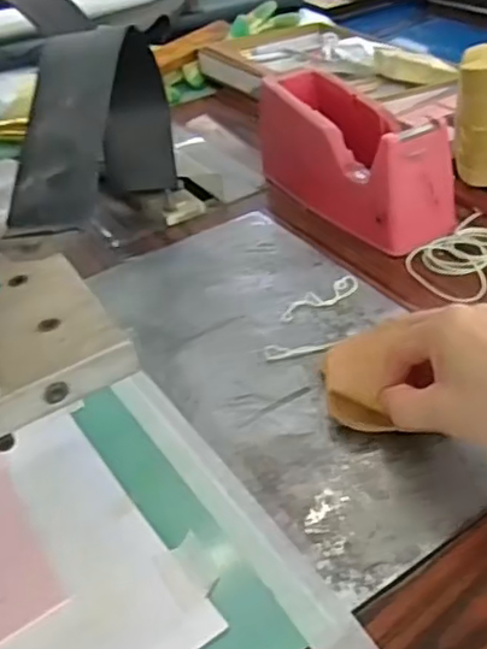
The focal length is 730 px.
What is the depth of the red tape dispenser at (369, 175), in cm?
62.0
